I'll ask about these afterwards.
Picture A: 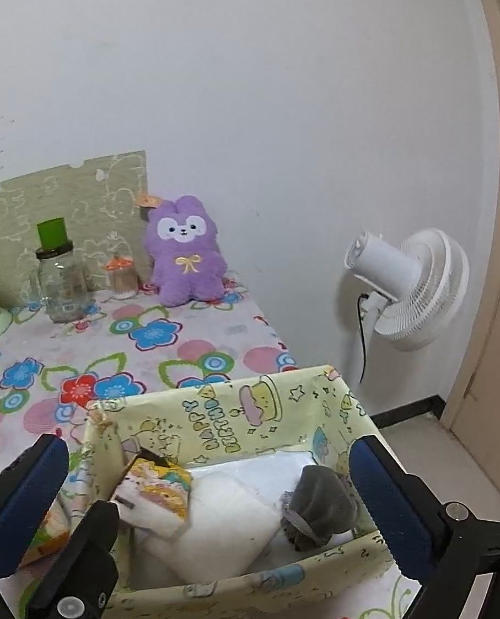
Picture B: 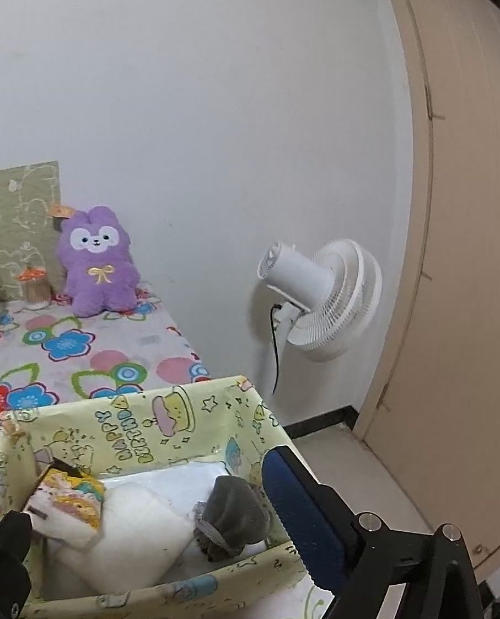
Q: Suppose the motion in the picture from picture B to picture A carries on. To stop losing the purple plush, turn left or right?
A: Right
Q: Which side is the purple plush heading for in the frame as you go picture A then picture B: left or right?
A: Left
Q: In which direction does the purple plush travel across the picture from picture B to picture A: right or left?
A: Right
